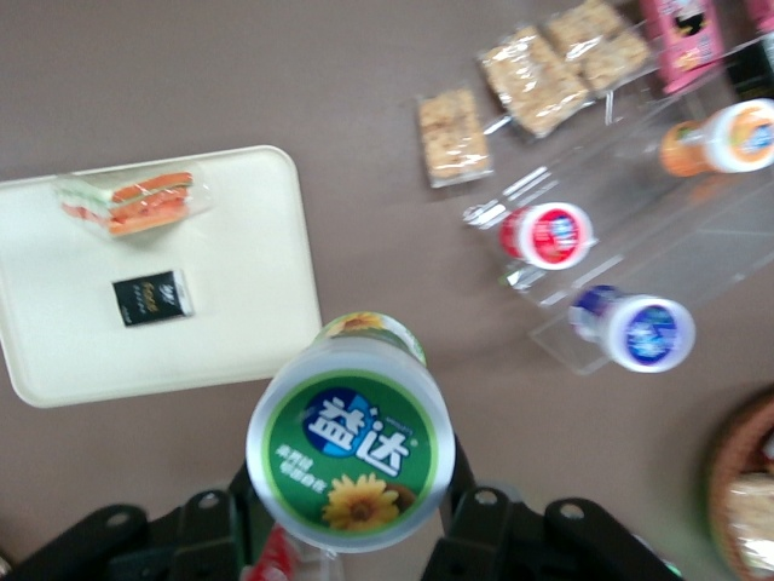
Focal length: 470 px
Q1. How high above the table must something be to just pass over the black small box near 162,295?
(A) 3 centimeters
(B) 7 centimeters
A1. (A)

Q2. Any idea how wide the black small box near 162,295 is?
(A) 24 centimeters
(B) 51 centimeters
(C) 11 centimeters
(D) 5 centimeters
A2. (D)

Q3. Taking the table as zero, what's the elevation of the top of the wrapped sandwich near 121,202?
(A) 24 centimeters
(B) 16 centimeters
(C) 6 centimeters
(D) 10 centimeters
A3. (D)

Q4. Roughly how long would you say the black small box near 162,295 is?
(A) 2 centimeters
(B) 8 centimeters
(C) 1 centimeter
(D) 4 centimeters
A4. (B)

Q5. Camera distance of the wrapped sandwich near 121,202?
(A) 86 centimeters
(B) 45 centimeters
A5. (B)

